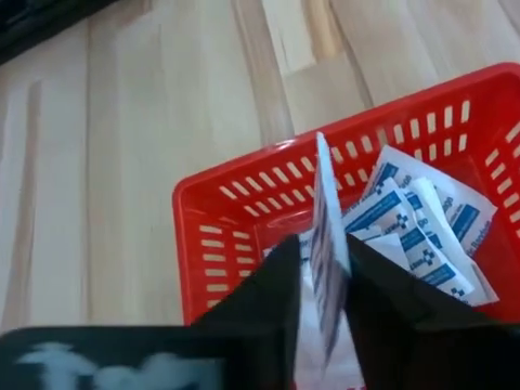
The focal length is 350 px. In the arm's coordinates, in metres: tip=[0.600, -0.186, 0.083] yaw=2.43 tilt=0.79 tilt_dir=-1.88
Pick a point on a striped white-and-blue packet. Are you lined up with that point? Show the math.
Striped white-and-blue packet: at (382, 210)
Where the gripper would land if it went straight down: (371, 279)
Error right in the picture ~ 0.013 m
Error up in the picture ~ 0.025 m
Picture right, in the arm's axes = (cos(yaw), sin(yaw)) = (cos(2.43), sin(2.43)) = (-0.757, 0.653)
Picture up, in the arm's axes = (-sin(yaw), cos(yaw)) = (-0.653, -0.757)
Move = error right * picture right + error up * picture up = 0.013 * (-0.757, 0.653) + 0.025 * (-0.653, -0.757) = (-0.026, -0.010) m
Target = tip + move = (0.600, -0.186) + (-0.026, -0.010) = (0.574, -0.196) m
Distance to move = sqrt((-0.026)**2 + (-0.010)**2) = 0.028 m
Lined up (within 0.02 m)? 0.028 >= 0.02, so no
